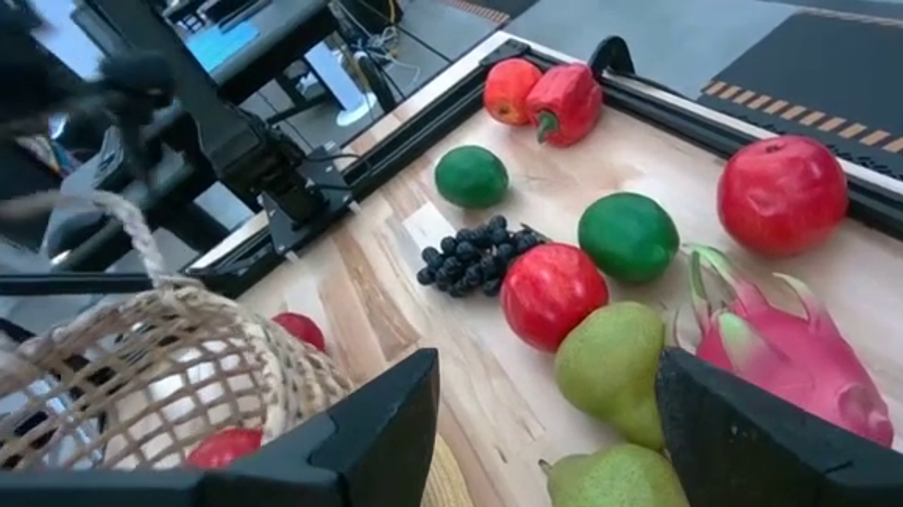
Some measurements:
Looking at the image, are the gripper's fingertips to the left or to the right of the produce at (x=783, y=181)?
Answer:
left
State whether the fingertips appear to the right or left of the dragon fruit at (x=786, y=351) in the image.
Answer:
left
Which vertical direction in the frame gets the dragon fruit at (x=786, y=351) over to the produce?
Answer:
up
